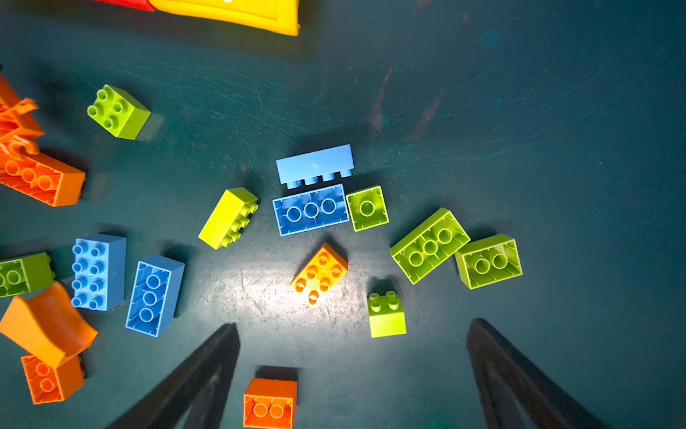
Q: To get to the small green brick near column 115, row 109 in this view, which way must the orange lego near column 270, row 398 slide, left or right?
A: Left.
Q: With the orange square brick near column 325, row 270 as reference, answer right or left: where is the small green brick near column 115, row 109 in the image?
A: Left.
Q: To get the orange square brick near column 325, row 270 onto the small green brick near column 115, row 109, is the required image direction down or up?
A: Up.
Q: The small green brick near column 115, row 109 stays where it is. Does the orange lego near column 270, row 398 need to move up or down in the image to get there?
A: Up.
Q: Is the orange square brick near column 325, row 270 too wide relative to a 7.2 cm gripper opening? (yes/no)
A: No.
